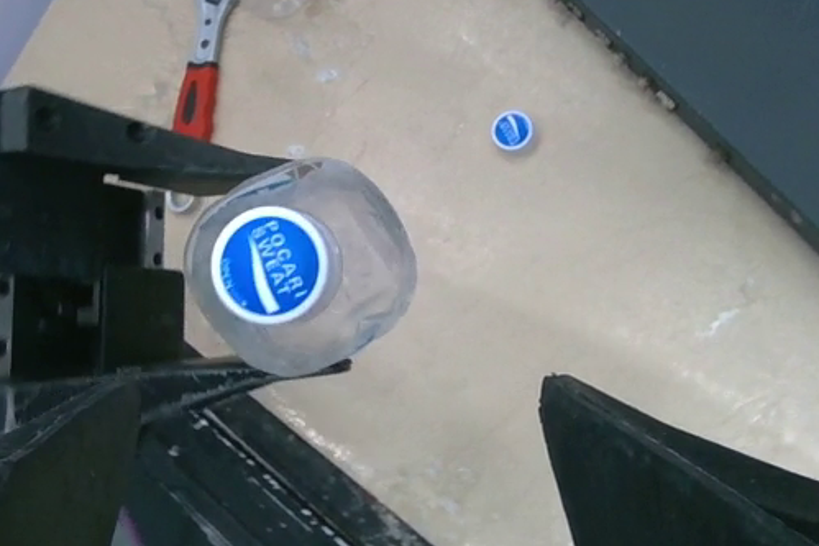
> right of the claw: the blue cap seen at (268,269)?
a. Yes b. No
b
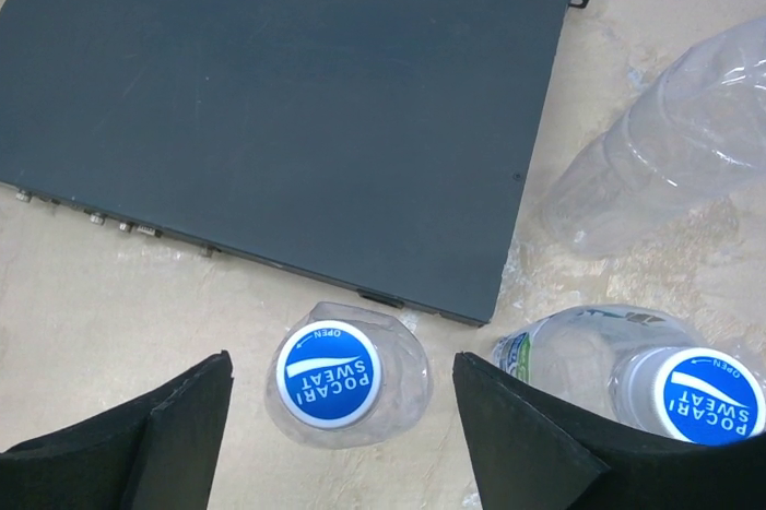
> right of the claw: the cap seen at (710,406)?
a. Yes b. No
a
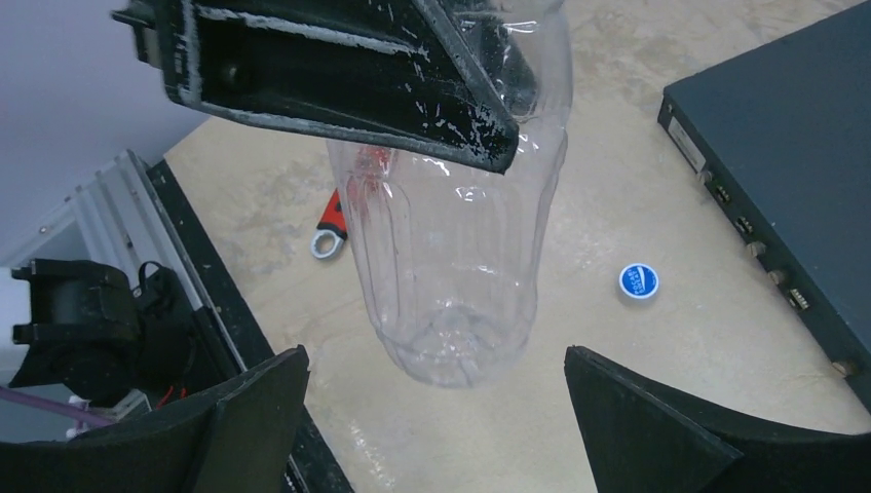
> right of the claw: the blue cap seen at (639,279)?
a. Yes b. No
a
